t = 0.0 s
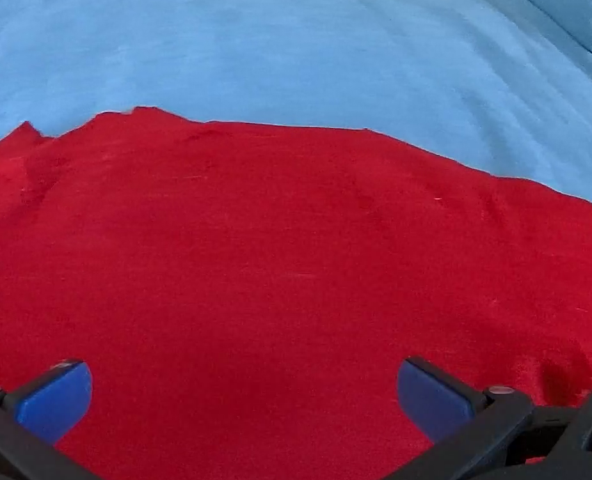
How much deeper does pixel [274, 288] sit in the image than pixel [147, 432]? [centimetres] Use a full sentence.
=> Along the viewing axis, pixel [274, 288] lies beyond pixel [147, 432] by 4.6 centimeters.
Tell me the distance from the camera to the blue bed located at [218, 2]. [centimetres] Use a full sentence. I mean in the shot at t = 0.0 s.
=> Seen from the camera, the blue bed located at [218, 2] lies at a depth of 41.7 centimeters.
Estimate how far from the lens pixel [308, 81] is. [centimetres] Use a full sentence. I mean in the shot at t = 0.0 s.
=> From the lens, pixel [308, 81] is about 32.9 centimeters away.
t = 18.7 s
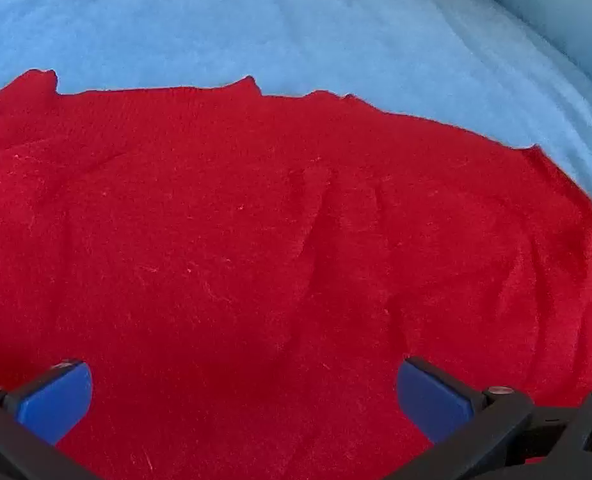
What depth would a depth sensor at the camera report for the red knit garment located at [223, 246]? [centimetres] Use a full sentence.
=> The image puts the red knit garment located at [223, 246] at a depth of 22.3 centimeters.
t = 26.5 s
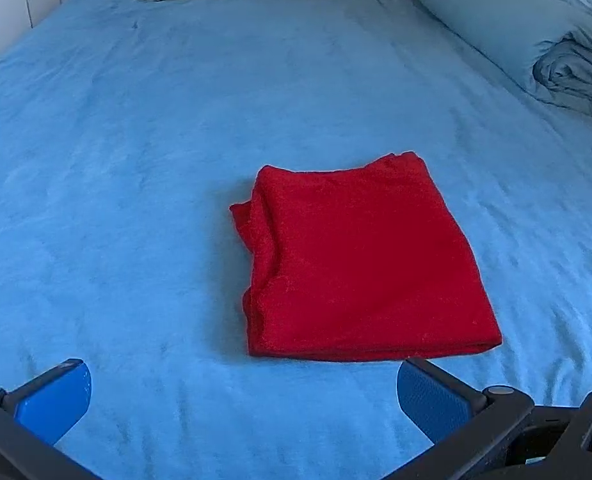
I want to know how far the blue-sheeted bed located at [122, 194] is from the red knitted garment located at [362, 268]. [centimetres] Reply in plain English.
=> Straight-line distance, the blue-sheeted bed located at [122, 194] to the red knitted garment located at [362, 268]: 30.7 centimeters.
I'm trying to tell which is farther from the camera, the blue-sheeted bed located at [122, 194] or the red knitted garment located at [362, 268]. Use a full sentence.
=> Measured from the camera, the farther of the blue-sheeted bed located at [122, 194] and the red knitted garment located at [362, 268] is the blue-sheeted bed.
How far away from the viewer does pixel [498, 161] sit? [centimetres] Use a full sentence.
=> The camera is separated from pixel [498, 161] by 67.1 centimeters.
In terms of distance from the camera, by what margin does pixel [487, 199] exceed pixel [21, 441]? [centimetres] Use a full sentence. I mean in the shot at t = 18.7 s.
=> With pixel [21, 441] set to zero depth, pixel [487, 199] sits at 23.7 centimeters.
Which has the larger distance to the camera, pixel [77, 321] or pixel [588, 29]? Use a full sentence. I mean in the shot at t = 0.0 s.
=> Of pixel [77, 321] and pixel [588, 29], the one with the larger depth is pixel [588, 29].
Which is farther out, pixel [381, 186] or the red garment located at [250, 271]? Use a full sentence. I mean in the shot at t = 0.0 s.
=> Between pixel [381, 186] and the red garment located at [250, 271], the more distant from the lens is pixel [381, 186].
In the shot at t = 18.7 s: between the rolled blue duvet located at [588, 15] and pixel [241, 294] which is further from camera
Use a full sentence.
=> Of the two, the rolled blue duvet located at [588, 15] and pixel [241, 294], the farther is the rolled blue duvet located at [588, 15].
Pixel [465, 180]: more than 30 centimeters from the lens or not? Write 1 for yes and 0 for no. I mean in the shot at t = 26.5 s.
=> 1
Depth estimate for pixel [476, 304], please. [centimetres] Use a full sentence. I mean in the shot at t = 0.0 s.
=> Looking through the camera, pixel [476, 304] is about 20.8 centimeters away.
